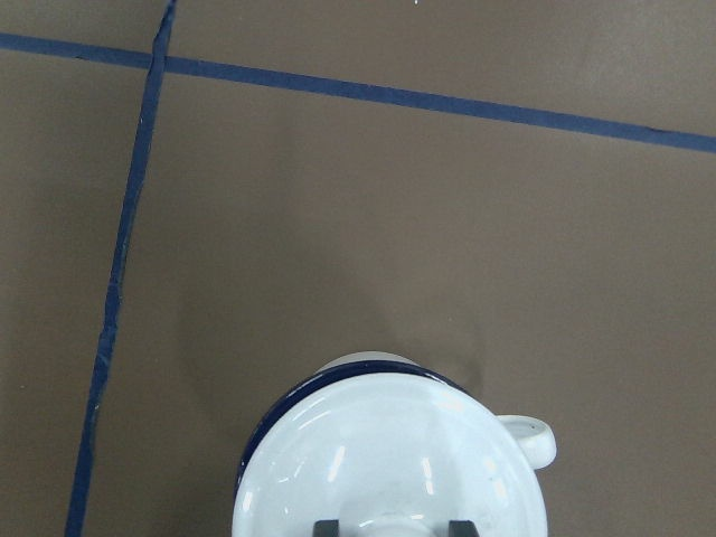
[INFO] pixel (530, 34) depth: 0.311 meters
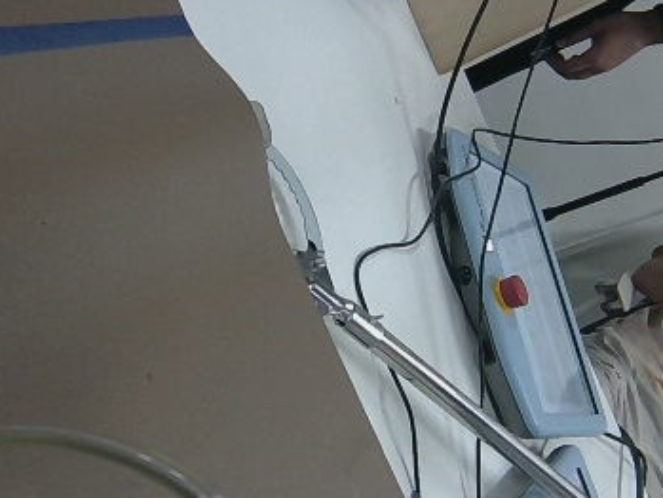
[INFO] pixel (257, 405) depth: 0.326 meters
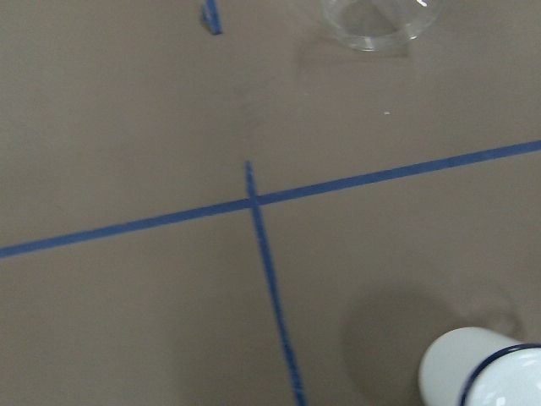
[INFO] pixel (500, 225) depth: 0.363 meters
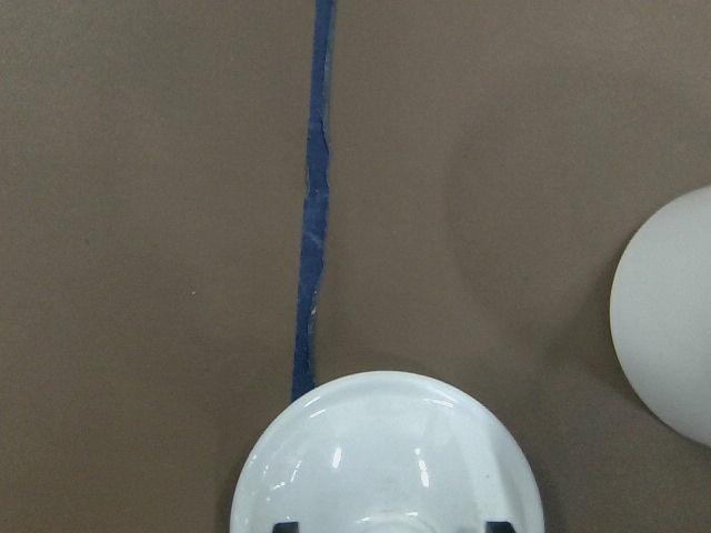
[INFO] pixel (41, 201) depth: 0.199 meters
